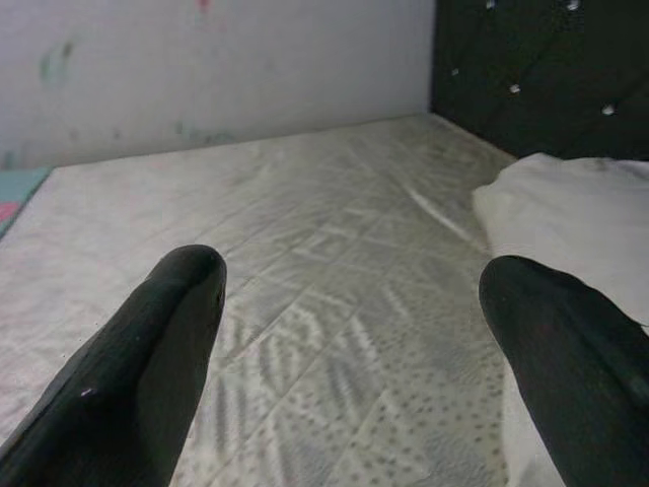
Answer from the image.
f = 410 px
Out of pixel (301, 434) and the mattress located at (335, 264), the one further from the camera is the mattress located at (335, 264).
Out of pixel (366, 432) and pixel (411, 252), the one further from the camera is pixel (411, 252).
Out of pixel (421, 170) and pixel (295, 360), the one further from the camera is pixel (421, 170).
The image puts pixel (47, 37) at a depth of 1.050 m.
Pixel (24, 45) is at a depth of 1.048 m.
